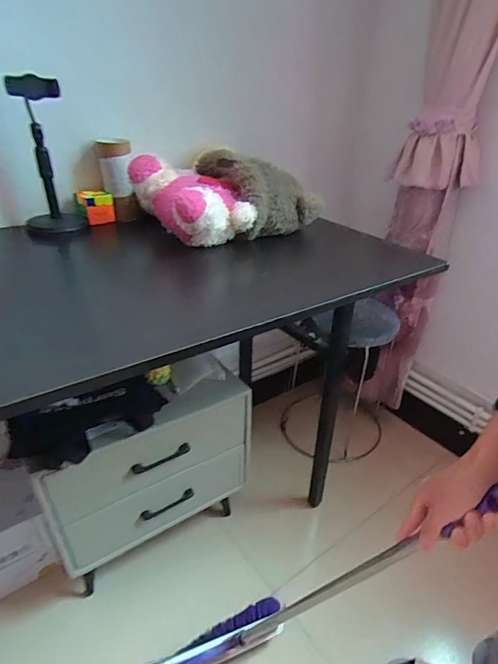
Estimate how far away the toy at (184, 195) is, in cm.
80.9
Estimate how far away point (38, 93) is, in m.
0.71
